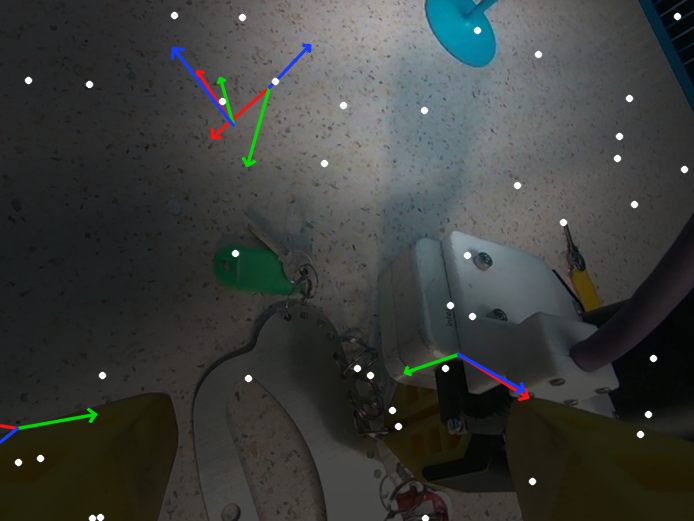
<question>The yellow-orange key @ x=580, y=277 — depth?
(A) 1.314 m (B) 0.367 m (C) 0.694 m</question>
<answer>B</answer>
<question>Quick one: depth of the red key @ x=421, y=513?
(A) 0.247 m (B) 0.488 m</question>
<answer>A</answer>
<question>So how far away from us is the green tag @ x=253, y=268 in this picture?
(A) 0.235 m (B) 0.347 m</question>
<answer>A</answer>
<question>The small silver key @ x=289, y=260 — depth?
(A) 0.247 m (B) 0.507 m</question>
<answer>A</answer>
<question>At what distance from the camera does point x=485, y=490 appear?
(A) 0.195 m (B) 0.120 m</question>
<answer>A</answer>
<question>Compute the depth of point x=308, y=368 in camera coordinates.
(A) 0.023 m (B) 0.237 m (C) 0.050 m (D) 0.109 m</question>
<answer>B</answer>
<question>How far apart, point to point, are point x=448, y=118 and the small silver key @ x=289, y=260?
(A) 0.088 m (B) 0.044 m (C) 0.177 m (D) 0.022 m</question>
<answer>C</answer>
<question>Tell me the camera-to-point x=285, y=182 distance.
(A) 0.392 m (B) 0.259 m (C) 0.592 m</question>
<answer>B</answer>
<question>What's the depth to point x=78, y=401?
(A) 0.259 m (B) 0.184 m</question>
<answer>B</answer>
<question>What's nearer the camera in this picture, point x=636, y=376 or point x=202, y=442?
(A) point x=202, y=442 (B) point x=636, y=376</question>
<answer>B</answer>
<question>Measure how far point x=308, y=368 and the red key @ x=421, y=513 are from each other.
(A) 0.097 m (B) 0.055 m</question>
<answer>A</answer>
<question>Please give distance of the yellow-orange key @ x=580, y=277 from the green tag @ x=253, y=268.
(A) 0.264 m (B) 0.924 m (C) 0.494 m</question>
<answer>A</answer>
